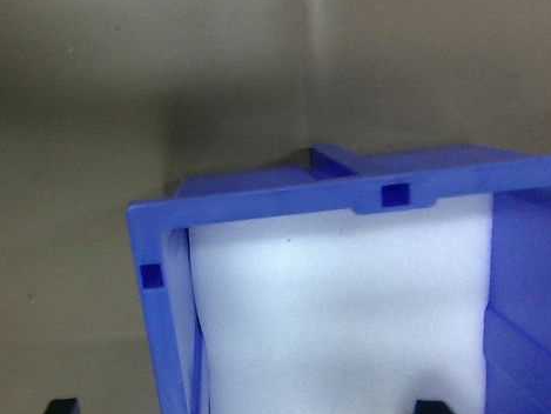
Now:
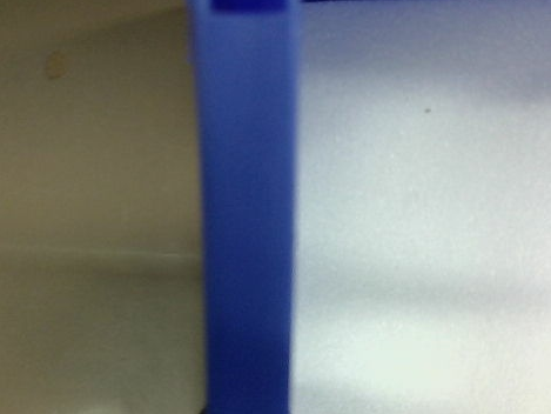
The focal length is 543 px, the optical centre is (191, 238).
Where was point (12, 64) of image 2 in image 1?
[61, 236]
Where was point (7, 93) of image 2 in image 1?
[61, 252]
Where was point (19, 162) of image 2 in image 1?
[72, 288]
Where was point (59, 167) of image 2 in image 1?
[94, 287]
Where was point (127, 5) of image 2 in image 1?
[120, 197]
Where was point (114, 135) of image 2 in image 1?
[123, 266]
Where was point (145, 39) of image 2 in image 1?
hidden
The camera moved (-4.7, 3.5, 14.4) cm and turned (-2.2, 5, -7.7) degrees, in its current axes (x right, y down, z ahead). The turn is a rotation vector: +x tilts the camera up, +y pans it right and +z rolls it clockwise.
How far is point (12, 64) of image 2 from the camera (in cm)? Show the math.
Same point in image 1: (61, 236)
Lens distortion: small
With the camera's turn undone = (61, 236) rotated by (2.2, -5, 7.7) degrees = (13, 194)
Shift in y = 194 - 64 = 130 px
Pixels from centre = 194 - 238 = -44 px
Depth = (focal length * move down - pixels from centre * move ahead) / shift = (543 * 3.5 - (-44) * 14.4) / 130 = (1900.5 - (-633.6)) / 130 = 2534.1 / 130 = 19.5 cm
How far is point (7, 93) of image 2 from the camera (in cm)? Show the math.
Same point in image 1: (61, 252)
Lens distortion: small
With the camera's turn undone = (61, 252) rotated by (2.2, -5, 7.7) degrees = (10, 210)
Shift in y = 210 - 93 = 117 px
Pixels from centre = 210 - 238 = -28 px
Depth = (focal length * move down - pixels from centre * move ahead) / shift = (543 * 3.5 - (-28) * 14.4) / 117 = (1900.5 - (-403.2)) / 117 = 2303.7 / 117 = 19.7 cm
